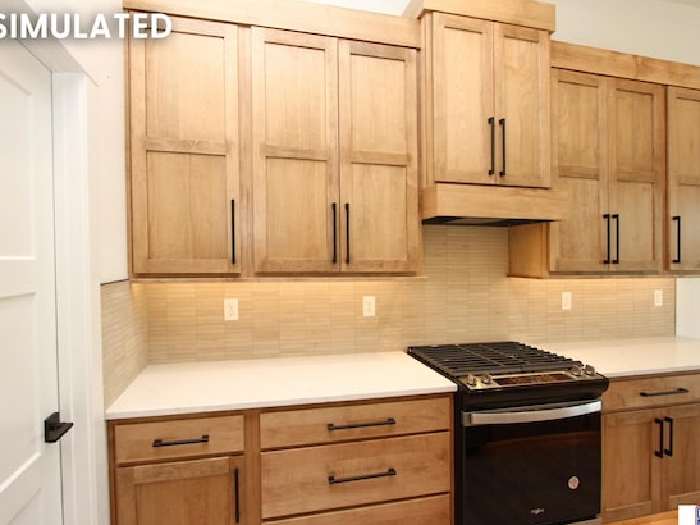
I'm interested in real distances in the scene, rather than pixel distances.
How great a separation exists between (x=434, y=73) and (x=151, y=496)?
210 centimetres

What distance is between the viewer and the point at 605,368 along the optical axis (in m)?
2.00

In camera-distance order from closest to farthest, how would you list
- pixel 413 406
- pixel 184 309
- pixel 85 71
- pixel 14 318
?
pixel 14 318 → pixel 85 71 → pixel 413 406 → pixel 184 309

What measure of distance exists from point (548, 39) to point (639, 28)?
1200 mm

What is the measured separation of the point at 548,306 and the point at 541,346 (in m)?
0.26

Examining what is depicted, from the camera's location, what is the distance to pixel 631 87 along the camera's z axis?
88.7 inches

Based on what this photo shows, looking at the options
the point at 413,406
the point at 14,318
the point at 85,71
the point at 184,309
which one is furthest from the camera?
the point at 184,309

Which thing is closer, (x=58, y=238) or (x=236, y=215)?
(x=58, y=238)

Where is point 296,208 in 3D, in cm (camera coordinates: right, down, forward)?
(-24, -25, 187)

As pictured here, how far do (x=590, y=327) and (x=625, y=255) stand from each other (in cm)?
58

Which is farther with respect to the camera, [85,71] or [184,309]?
[184,309]

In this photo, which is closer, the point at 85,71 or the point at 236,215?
the point at 85,71

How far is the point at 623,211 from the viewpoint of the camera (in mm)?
2257

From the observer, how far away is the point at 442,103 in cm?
192

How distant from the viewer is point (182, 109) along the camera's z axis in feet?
5.82

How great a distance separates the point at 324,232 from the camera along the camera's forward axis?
1.90m

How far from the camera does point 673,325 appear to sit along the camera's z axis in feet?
8.97

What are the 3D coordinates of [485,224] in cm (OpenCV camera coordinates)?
(81, -23, 240)

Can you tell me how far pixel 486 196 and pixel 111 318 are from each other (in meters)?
1.67

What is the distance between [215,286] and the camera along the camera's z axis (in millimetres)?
2157

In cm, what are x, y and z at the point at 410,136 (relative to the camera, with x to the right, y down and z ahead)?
(30, -61, 197)

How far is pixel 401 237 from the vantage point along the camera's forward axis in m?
1.97

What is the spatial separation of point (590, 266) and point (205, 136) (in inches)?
82.5
